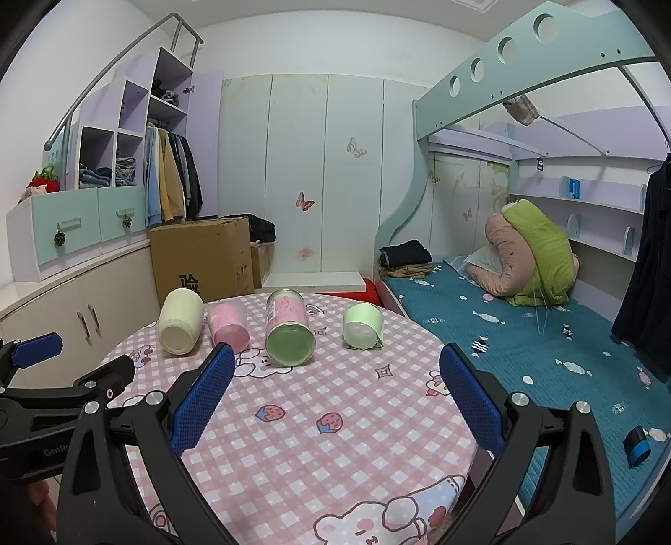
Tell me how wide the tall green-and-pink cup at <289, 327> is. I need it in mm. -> 59 mm.
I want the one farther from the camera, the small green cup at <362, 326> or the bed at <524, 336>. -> The bed.
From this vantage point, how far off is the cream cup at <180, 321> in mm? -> 319 mm.
